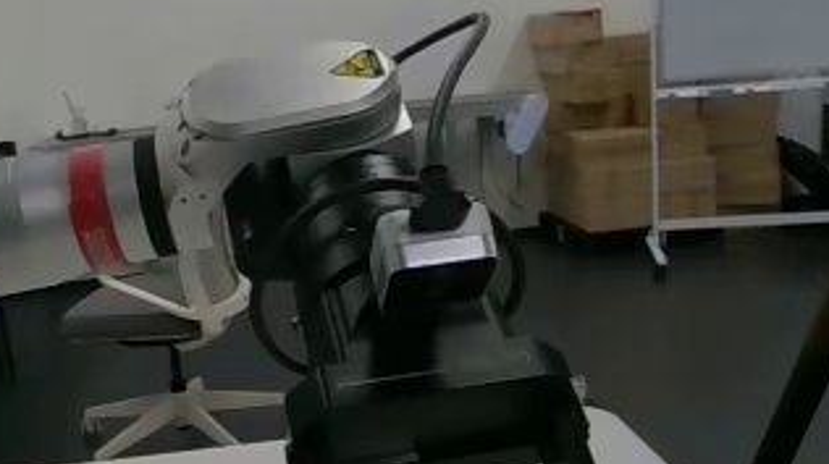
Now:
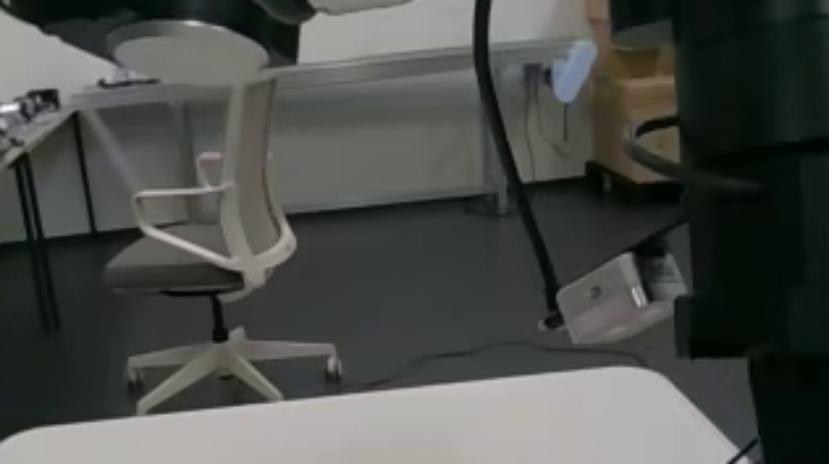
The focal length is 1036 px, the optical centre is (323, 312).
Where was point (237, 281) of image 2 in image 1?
[195, 331]
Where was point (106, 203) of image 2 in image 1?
hidden
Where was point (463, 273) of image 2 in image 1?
hidden
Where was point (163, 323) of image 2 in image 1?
[121, 373]
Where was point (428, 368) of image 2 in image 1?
hidden
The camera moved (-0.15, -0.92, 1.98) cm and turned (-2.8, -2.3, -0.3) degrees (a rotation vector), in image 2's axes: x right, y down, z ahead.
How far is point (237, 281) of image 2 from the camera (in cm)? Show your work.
In image 1: (195, 331)
Lens distortion: small
Without the rotation = (195, 331) rotated by (2.8, 2.3, 0.3) degrees = (237, 280)
Disparity in y = 280 - 281 = -1 px, too small to triangulate
Depth ≈ 274.8 cm
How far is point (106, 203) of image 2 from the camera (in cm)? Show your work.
In image 1: hidden, so can't triangulate
Depth ≈ 487.2 cm
